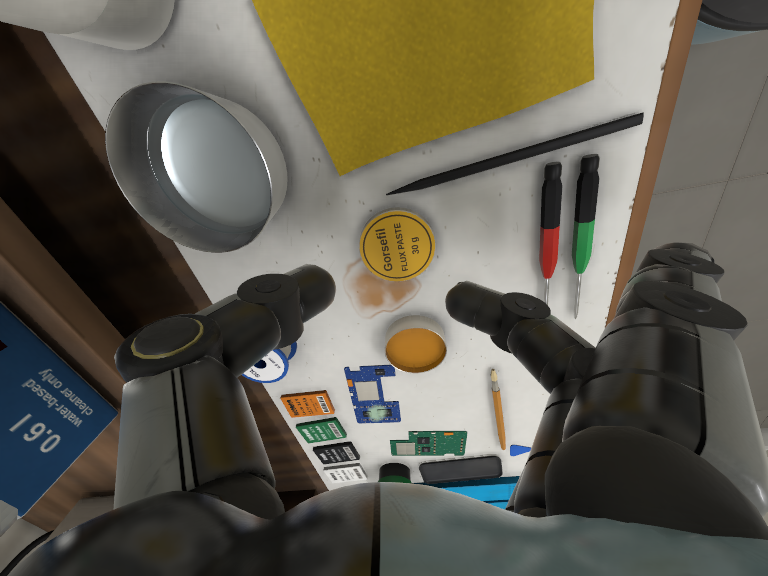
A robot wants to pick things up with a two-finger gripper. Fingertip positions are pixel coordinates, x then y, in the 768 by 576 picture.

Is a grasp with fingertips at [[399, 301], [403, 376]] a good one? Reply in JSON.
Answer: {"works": true}

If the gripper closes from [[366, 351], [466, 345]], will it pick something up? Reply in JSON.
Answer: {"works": true}

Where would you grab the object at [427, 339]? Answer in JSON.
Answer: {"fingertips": [[372, 344], [458, 338]]}

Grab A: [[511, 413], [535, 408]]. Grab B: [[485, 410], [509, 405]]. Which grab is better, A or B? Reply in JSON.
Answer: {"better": "B", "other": "misses"}

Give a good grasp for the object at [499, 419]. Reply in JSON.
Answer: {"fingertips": [[483, 412], [511, 408]]}

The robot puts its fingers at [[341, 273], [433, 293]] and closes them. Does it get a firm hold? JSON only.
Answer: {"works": false, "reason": "slips"}

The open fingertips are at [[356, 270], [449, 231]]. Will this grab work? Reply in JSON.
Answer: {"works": true}

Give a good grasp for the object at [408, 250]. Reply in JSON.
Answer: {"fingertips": [[346, 245], [449, 243]]}

